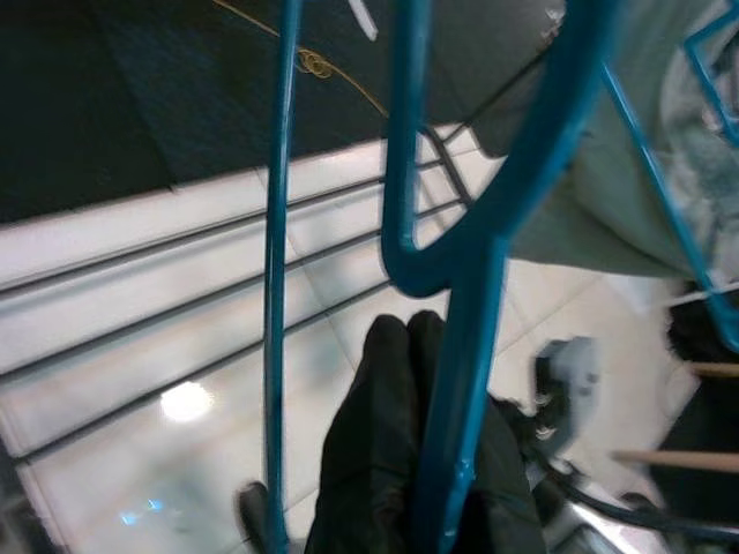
what depth is pixel [420, 450] at
Use a full sentence.
Pixel [420, 450] lies at roughly 6.6cm from the camera.
Tell me if pixel [557, 83] is beyond 9.3cm from the camera. (yes/no)
No.
Say how far pixel [510, 169] is from pixel [557, 83]. Use a full sentence.
The 3D distance between pixel [510, 169] and pixel [557, 83] comes to 1.4cm.
Would you say pixel [101, 405] sits under 30cm away from the camera? (yes/no)
No.
